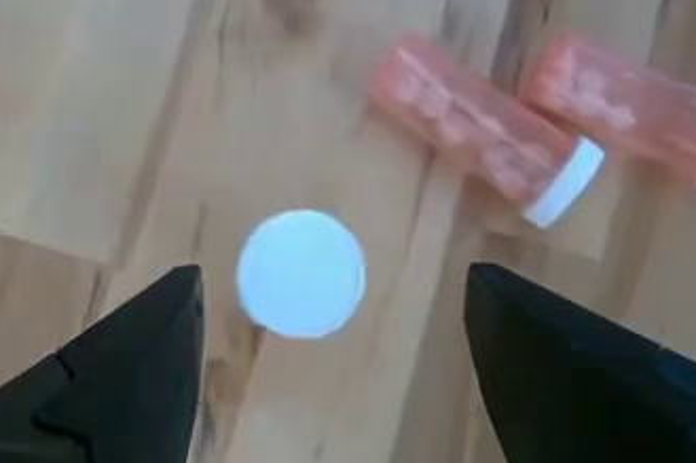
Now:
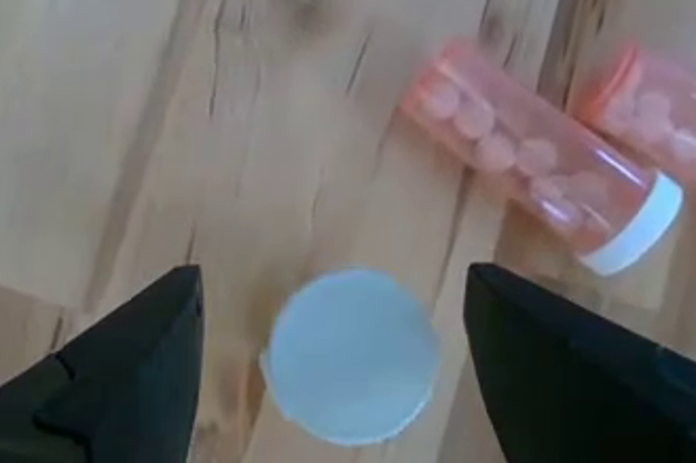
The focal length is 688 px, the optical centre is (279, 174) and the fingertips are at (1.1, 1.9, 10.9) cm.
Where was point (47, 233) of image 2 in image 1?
[87, 203]
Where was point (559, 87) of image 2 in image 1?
[510, 74]
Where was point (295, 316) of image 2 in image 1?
[264, 245]
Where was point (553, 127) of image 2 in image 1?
[501, 107]
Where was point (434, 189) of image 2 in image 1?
[403, 166]
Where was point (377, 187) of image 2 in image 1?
[355, 165]
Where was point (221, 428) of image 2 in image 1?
[227, 362]
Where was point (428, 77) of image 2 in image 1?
[395, 70]
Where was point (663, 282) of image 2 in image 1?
[604, 237]
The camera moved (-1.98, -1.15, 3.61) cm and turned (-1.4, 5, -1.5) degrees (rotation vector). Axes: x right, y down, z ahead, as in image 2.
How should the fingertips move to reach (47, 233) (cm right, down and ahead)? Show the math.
Same point in image 1: (87, 203)
Lens distortion: small
Without the rotation = (87, 203) rotated by (1.4, -5, 1.5) degrees = (20, 181)
Shift in y = 181 - 233 = -52 px
Pixels from centre = 181 - 174 = 7 px
Depth = (focal length * move down - pixels from centre * move ahead) / shift = (688 * (-1.15) - 7 * 3.61) / (-52) = (-791.2 - 25.27) / (-52) = -816.47 / (-52) = 15.7 cm
Right of the camera = (x - centre x) * depth / focal length = (47 - 279) * 15.7 / 688 = -5.3 cm
Down from the camera = (y - centre y) * depth / focal length = (233 - 174) * 15.7 / 688 = 1.3 cm
From the fingertips = (right, down, depth) - fingertips = (-5.3, 1.3, 15.7) - (1.1, 1.9, 10.9) = (-6.4, -0.6, 4.8) cm
Between the fingers? no
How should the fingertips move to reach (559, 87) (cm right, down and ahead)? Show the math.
Same point in image 1: (510, 74)
Lens distortion: small
Without the rotation = (510, 74) rotated by (1.4, -5, 1.5) degrees = (448, 65)
Shift in x = 448 - 559 = -111 px
Pixels from centre = 448 - 279 = 169 px
Depth = (focal length * move right - pixels from centre * move ahead) / shift = (688 * (-1.98) - 169 * 3.61) / (-111) = (-1362.24 - 610.09) / (-111) = -1972.33 / (-111) = 17.8 cm
Right of the camera = (x - centre x) * depth / focal length = (559 - 279) * 17.8 / 688 = 7.2 cm
Down from the camera = (y - centre y) * depth / focal length = (87 - 174) * 17.8 / 688 = -2.3 cm
From the fingertips = (right, down, depth) - fingertips = (7.2, -2.3, 17.8) - (1.1, 1.9, 10.9) = (6.1, -4.2, 6.9) cm
Between the fingers? no
